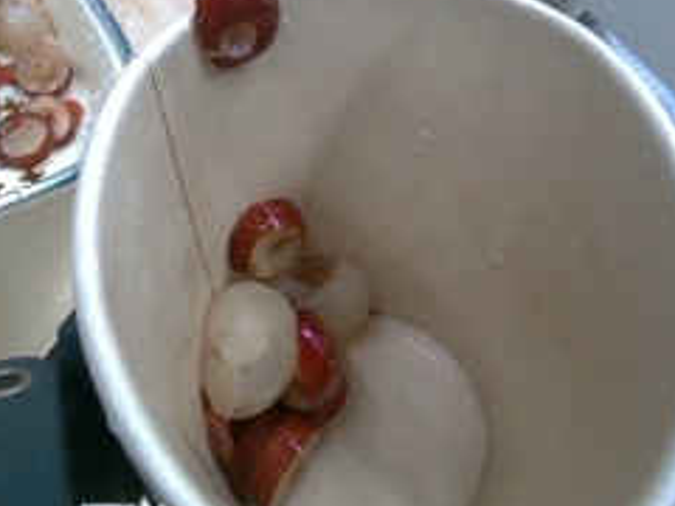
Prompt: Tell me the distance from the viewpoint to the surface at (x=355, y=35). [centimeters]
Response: 10.5 cm

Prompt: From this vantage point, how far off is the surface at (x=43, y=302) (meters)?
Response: 0.212 m

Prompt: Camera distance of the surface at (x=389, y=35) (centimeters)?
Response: 10.6 cm

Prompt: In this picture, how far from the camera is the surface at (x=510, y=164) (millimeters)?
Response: 113 mm

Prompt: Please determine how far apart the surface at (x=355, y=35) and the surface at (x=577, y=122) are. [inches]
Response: 1.6 in

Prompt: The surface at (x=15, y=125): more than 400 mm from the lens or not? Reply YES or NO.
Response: NO

